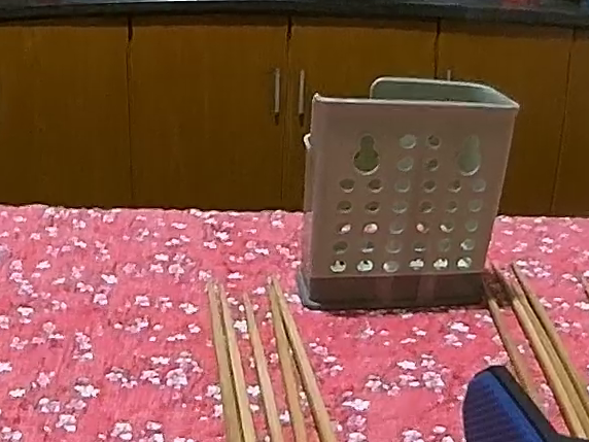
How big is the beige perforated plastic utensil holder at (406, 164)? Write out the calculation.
True size: about 15.5 cm
Edge pixels: (404, 306), (414, 80)
Size in the image = sqrt((414 - 404)^2 + (306 - 80)^2) = 226 px
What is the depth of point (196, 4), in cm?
144.3
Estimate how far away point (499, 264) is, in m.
0.469
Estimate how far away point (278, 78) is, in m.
1.507
